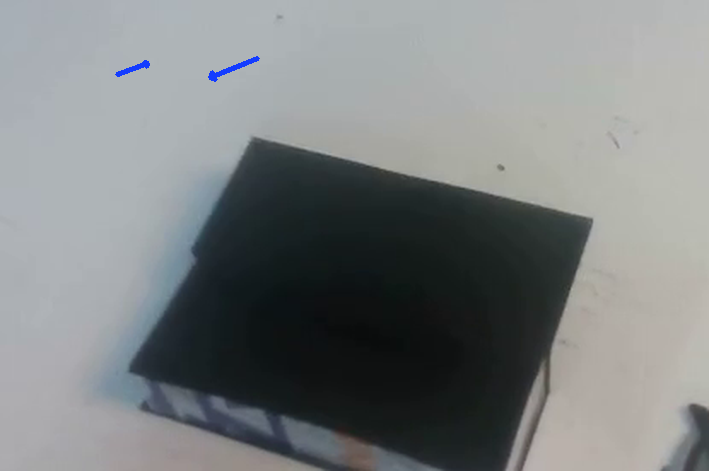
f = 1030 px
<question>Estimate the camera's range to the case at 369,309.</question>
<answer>Approx. 42.9 centimeters.</answer>
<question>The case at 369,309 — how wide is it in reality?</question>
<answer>Approx. 16.6 centimeters.</answer>
